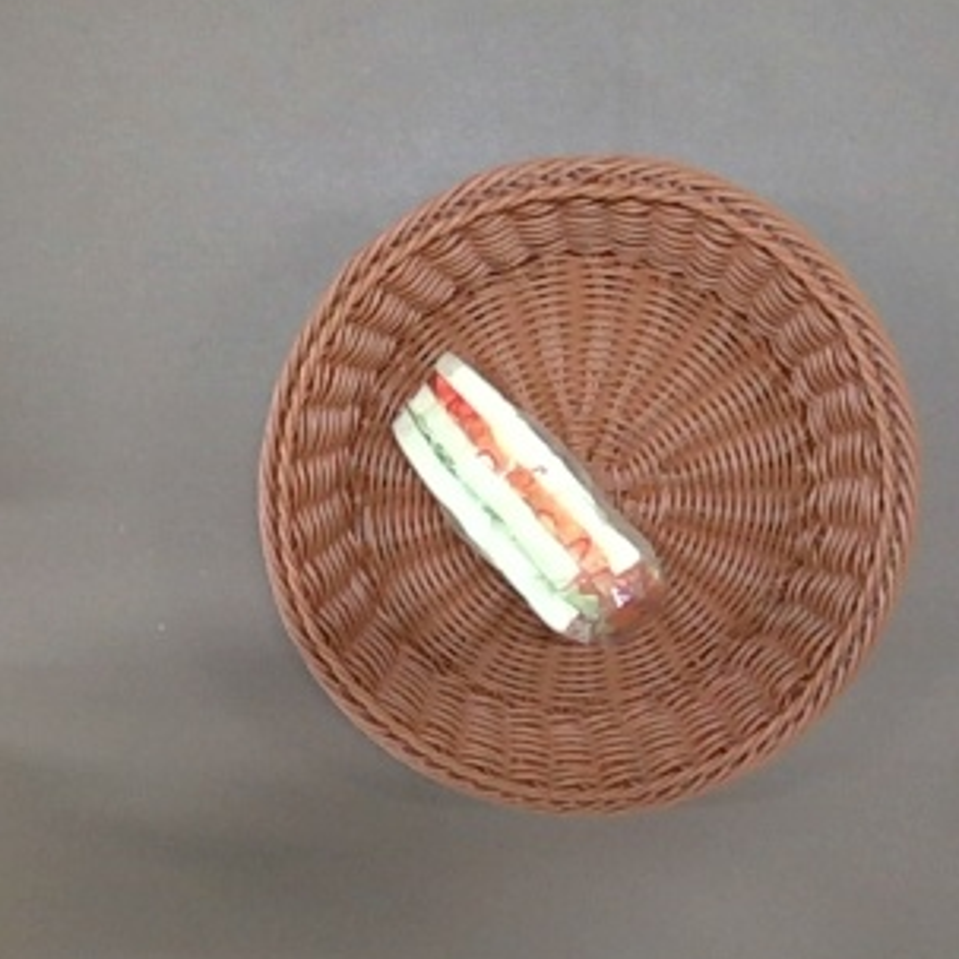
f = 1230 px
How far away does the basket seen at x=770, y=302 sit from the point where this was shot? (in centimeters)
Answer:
54.3 cm.
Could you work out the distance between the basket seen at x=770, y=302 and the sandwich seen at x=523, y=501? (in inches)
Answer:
5.9 in.
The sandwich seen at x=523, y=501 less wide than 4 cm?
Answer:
No.
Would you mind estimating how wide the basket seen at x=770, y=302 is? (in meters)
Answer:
0.290 m.
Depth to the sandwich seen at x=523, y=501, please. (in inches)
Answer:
19.9 in.
